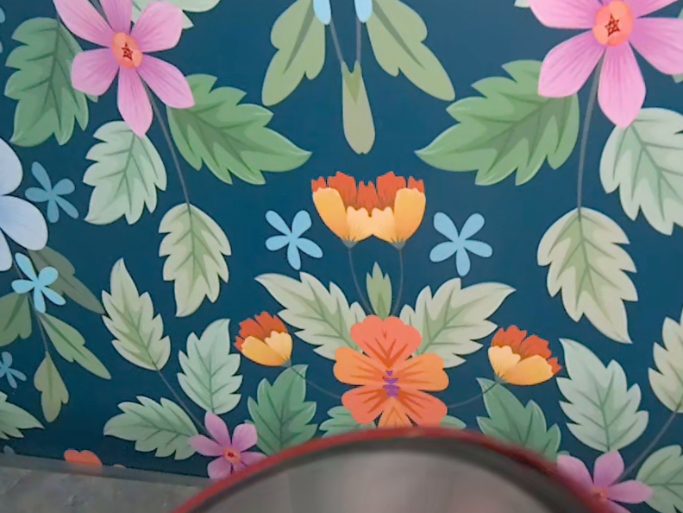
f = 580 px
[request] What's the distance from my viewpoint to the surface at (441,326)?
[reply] ~0.315 metres
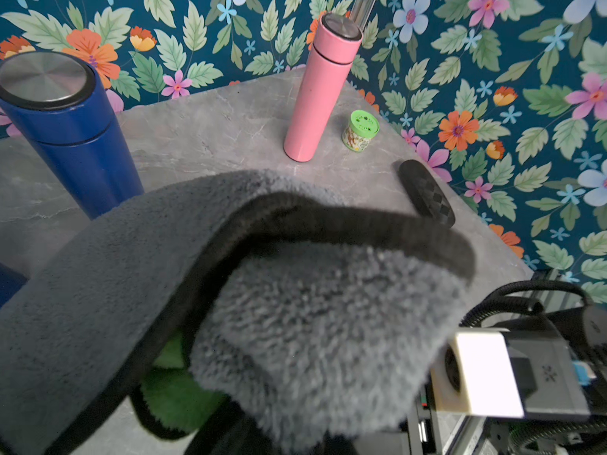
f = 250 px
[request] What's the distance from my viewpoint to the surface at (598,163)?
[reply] ~0.463 metres
